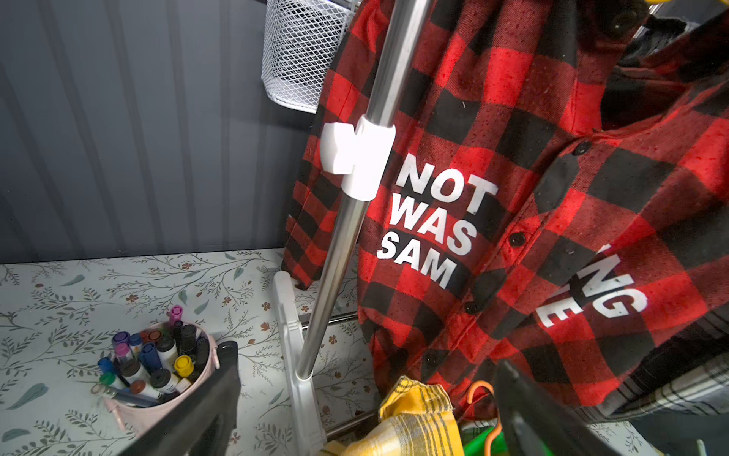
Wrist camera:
end effector to the red shirt at column 545, row 233 axial - 133 millimetres
left or right the red shirt at column 545, row 233 - Right
